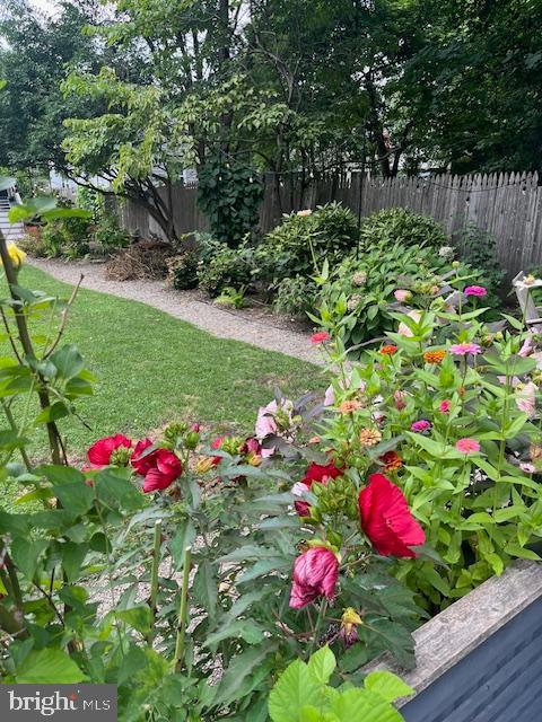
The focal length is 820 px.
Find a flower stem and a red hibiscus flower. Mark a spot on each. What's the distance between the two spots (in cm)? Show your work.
Flower stem: pixel (155, 579), depth ≈ 173.5 cm
Red hibiscus flower: pixel (388, 519), depth ≈ 165.8 cm
Gap in the image plane ≈ 50.3 cm
Depth gap = 173.5 - 165.8 = 7.7 cm
Straight-line distance = √(gap in the image plane² + depth gap²) = √(50.3² + 7.7²) = 50.9 cm
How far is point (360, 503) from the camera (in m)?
1.678
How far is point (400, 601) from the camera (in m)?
1.773
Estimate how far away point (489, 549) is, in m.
1.971
